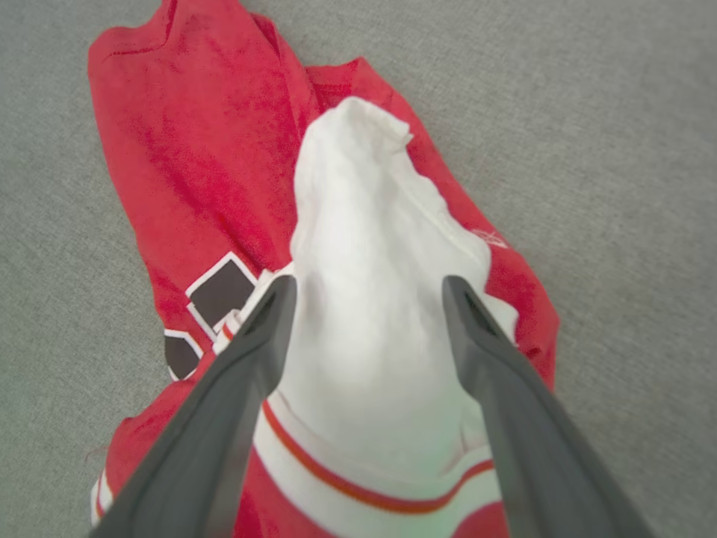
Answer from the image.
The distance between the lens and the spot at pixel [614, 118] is 17.4 cm.
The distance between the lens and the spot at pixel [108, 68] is 18.5 cm.
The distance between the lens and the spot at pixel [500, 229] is 16.4 cm.
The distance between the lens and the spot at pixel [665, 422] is 14.1 cm.
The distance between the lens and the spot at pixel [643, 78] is 17.9 cm.
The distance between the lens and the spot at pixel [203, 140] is 16.8 cm.
